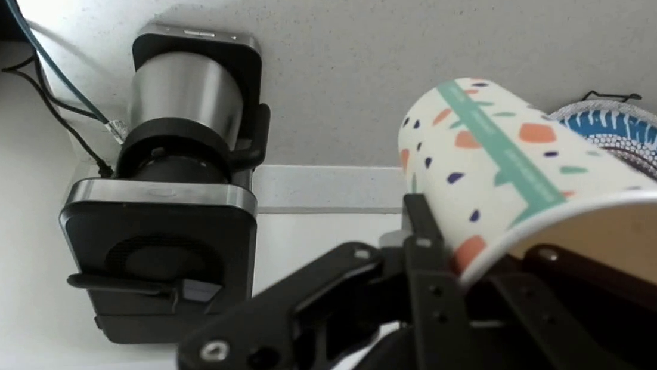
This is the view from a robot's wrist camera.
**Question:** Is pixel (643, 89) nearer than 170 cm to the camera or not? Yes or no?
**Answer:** Yes.

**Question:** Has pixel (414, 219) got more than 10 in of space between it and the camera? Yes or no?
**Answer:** No.

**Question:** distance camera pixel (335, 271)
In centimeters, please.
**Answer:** Approximately 11.3 cm.

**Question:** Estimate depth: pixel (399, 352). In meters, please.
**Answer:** Approximately 0.088 m.

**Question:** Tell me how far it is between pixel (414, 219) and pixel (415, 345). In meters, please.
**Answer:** Approximately 0.068 m.

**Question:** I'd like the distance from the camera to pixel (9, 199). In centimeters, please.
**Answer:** Approximately 72.6 cm.

